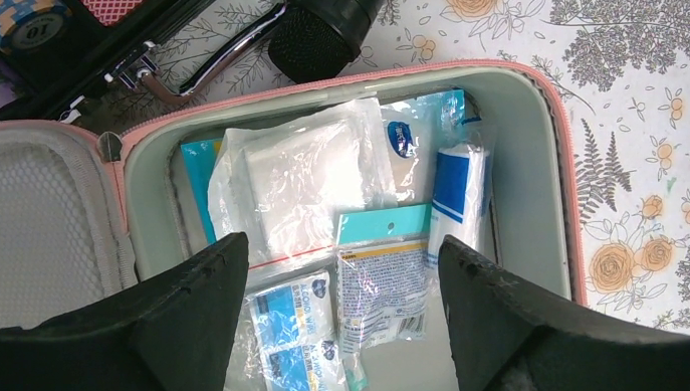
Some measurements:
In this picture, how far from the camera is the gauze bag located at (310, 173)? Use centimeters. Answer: around 24.3 centimeters
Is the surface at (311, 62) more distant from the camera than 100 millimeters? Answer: yep
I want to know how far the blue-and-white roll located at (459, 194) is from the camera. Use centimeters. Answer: around 26.0 centimeters
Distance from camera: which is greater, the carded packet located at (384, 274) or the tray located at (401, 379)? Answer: the tray
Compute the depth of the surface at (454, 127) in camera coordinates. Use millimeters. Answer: around 277 millimeters
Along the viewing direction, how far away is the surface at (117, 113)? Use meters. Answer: around 0.262 meters
